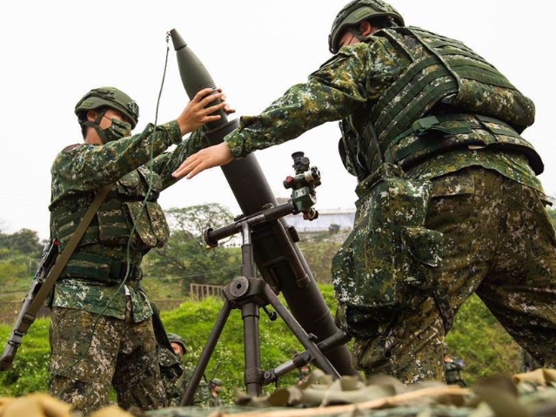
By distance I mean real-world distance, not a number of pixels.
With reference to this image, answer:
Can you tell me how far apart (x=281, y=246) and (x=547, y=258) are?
1.76m

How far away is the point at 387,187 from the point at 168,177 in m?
2.23

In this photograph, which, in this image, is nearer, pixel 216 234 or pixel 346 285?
pixel 346 285

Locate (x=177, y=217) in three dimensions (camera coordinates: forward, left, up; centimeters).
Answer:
(2690, 448, -39)

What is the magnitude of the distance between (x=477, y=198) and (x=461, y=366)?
766cm

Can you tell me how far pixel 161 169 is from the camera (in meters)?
4.57

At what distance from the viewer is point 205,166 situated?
3.01m

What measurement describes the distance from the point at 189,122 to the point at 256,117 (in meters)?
0.99

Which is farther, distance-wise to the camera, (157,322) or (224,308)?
(157,322)

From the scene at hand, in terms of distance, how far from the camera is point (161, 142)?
373 centimetres

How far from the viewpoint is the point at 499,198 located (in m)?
2.87

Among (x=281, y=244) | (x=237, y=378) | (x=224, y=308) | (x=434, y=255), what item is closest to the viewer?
(x=434, y=255)

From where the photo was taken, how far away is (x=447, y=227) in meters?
2.80

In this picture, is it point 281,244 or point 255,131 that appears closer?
point 255,131

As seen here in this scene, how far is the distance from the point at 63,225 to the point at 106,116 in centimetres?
84

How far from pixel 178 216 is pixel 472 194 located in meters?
24.7

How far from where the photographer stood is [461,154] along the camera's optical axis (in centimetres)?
288

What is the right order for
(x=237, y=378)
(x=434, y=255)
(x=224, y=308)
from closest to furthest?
(x=434, y=255) → (x=224, y=308) → (x=237, y=378)

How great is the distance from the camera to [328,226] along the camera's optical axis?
3801cm

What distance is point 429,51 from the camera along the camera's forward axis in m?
3.10

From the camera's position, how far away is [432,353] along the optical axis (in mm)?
2587

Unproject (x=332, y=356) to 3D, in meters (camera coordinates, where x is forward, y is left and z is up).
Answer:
(4.37, -0.40, -1.07)

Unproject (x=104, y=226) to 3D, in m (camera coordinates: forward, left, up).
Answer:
(3.87, 1.10, -0.12)
